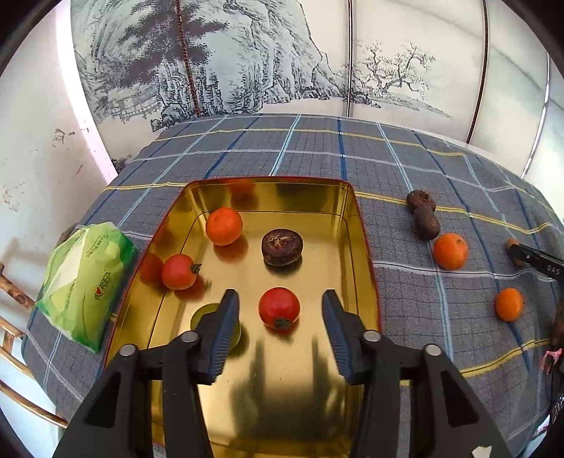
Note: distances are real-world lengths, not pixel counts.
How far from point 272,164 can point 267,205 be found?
11.6 centimetres

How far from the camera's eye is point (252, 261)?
20.8 centimetres

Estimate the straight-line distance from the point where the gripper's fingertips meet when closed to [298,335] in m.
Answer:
0.05

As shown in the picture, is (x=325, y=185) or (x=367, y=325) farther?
(x=325, y=185)

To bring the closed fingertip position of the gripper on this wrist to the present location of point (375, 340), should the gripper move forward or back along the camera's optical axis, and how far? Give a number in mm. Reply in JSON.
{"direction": "back", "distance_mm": 61}

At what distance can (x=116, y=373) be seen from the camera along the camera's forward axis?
0.165 feet

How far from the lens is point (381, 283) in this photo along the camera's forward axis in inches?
7.19

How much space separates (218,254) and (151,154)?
1.249 ft

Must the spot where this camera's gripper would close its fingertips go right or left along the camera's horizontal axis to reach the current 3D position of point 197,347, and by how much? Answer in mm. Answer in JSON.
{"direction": "left", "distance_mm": 32}

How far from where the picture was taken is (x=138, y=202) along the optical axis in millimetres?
290

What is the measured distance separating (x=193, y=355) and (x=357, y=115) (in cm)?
74.6

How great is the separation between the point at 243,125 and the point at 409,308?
49.5 centimetres

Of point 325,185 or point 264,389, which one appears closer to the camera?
point 264,389

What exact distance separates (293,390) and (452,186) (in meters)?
0.38

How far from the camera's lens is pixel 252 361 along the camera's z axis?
0.476ft

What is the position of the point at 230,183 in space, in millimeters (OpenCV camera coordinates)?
(-53, -59, 220)

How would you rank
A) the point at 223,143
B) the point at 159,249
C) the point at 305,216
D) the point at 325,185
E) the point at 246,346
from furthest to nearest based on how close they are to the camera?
the point at 223,143
the point at 305,216
the point at 325,185
the point at 159,249
the point at 246,346

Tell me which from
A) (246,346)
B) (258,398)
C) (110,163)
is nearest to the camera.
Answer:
(258,398)

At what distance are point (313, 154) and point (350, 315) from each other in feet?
1.02

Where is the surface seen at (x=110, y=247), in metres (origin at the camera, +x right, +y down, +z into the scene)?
(-0.177, 0.009, 0.176)

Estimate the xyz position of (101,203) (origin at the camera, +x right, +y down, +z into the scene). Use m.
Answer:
(-0.338, -0.068, 0.304)

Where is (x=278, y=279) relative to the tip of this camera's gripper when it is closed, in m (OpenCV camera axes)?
(-0.002, 0.001, 0.063)

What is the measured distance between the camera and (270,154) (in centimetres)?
34.9

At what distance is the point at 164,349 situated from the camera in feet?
0.24

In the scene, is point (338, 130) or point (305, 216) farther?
point (338, 130)

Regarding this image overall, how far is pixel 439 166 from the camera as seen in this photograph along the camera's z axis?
328 mm

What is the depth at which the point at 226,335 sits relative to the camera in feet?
0.29
